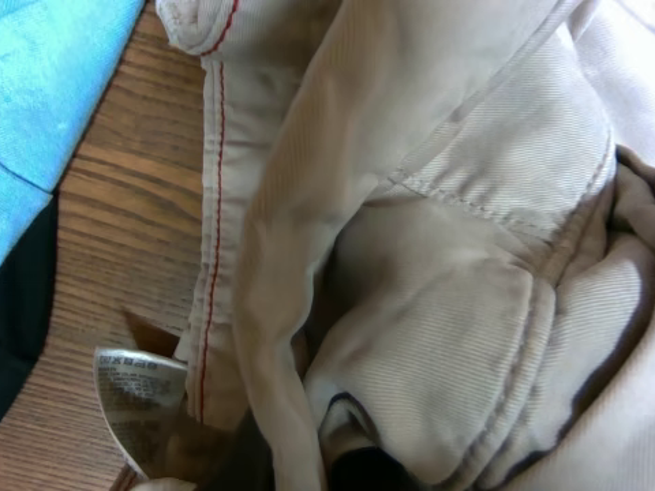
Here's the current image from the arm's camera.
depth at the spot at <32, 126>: 0.140 meters
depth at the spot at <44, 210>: 0.151 meters
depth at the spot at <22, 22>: 0.133 meters
